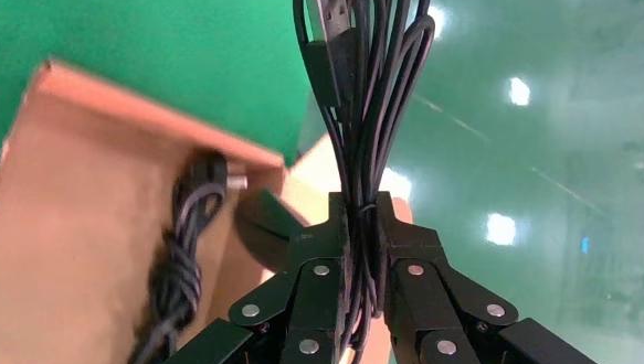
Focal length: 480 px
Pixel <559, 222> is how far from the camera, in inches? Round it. 78 inches.
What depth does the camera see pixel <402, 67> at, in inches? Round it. 5 inches.
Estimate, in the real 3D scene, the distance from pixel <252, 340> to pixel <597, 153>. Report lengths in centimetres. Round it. 247 centimetres.
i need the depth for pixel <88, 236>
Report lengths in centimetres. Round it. 33 centimetres.
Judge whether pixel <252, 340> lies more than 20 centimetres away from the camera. No.
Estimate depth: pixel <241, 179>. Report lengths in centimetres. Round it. 40 centimetres.
